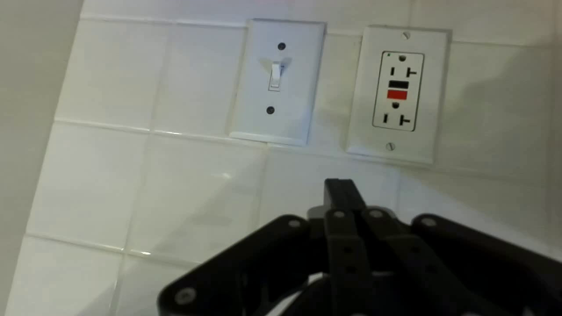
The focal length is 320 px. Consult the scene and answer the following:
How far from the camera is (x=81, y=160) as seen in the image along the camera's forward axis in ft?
1.002

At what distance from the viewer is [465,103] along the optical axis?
260mm

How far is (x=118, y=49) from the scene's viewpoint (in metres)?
0.319

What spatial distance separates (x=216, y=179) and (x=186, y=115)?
0.067 metres

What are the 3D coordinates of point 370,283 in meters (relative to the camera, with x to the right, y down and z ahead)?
(0.022, 0.032, 0.082)

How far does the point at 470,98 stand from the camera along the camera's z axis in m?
0.260

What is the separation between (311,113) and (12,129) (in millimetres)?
304

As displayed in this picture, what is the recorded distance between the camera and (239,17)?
303 millimetres

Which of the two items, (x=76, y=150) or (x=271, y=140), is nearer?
(x=271, y=140)

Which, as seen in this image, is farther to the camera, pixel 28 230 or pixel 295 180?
pixel 28 230

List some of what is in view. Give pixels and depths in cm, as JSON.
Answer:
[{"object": "white light switch plate", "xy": [277, 125], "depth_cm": 27.5}, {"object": "small toggle", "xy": [276, 74], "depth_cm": 28.3}, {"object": "white outlet", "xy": [395, 95], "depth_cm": 26.5}]

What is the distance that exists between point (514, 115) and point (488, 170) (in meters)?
0.049

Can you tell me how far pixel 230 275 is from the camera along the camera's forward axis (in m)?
0.093

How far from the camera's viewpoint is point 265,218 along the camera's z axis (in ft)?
0.883

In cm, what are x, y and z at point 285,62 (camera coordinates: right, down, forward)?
(0.2, -8.6, 28.5)

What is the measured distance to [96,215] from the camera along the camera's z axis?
0.293 meters

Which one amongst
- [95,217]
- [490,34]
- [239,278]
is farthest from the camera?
[95,217]

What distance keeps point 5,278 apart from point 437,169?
1.302 ft
